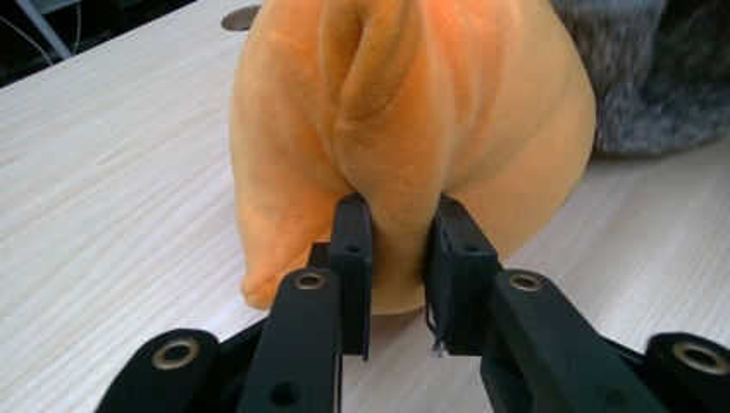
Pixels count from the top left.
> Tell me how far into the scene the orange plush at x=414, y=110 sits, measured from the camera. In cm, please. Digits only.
8.3
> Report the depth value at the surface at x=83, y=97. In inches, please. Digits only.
11.3
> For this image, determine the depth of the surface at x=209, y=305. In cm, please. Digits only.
16.3
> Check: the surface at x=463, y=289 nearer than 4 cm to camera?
Nope.
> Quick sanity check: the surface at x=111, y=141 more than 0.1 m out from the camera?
Yep.
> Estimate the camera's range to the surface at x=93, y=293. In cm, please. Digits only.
17.3
